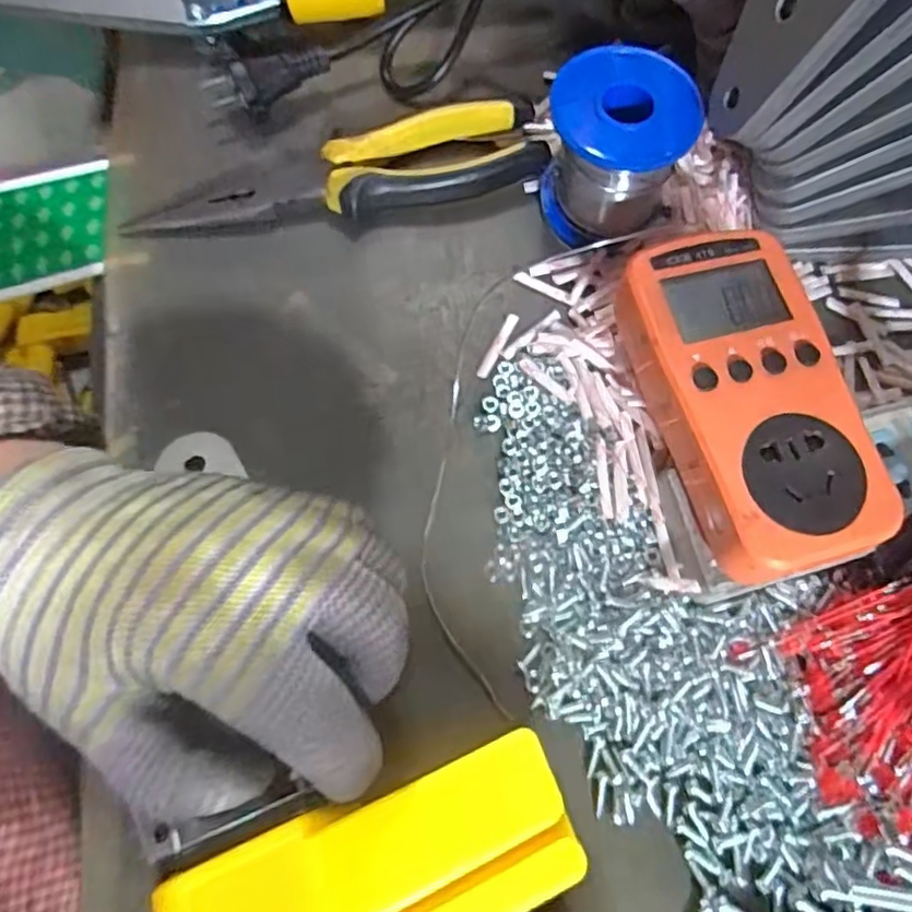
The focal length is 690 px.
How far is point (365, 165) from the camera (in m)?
0.31
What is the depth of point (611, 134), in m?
0.28
